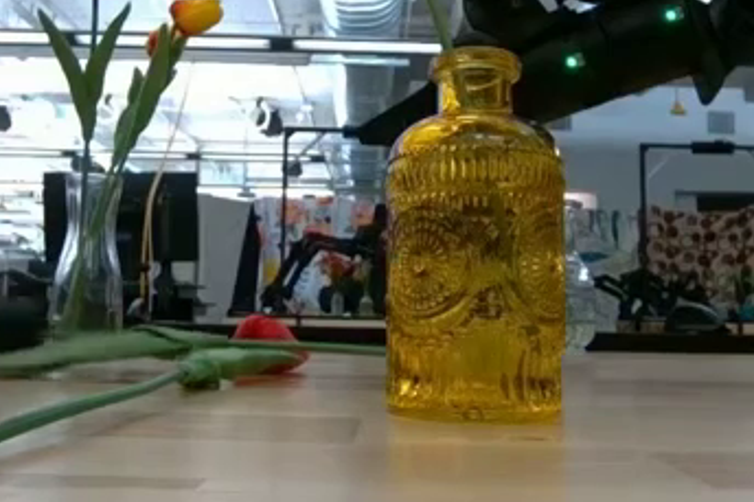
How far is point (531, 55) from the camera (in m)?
0.42
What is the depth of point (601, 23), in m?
0.41
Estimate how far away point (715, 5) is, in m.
0.42
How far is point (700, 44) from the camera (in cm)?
39.9
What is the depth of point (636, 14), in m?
0.40
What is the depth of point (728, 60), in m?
0.40
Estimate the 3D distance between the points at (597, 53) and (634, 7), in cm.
3.3
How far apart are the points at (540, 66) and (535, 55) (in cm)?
0.7
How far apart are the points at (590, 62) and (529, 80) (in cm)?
3.5
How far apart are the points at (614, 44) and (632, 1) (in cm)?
2.9
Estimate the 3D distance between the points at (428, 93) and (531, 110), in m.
0.06
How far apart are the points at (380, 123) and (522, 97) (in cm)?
8.7
